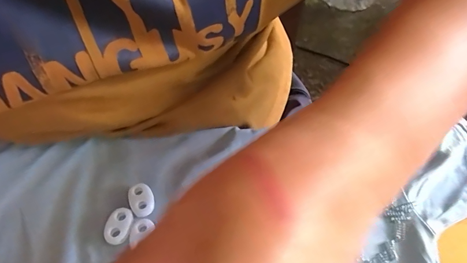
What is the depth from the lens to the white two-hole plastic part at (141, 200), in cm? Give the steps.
Edge pixels: (141, 183), (141, 217)
True size parallel to the image plane ≈ 2.2 cm
Size in pixels = 217 − 183 = 34 px
Focal length ≈ 340 px
Depth = focal length × true size / size in pixels = 340 × 2.2 / 34 = 22.0 cm
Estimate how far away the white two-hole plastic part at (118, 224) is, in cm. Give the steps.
Edge pixels: (124, 207), (111, 244)
True size parallel to the image plane ≈ 2.4 cm
Size in pixels = √((124 − 111)² + (244 − 207)²) = 39 px
Depth = focal length × true size / size in pixels = 340 × 2.4 / 39 = 20.9 cm
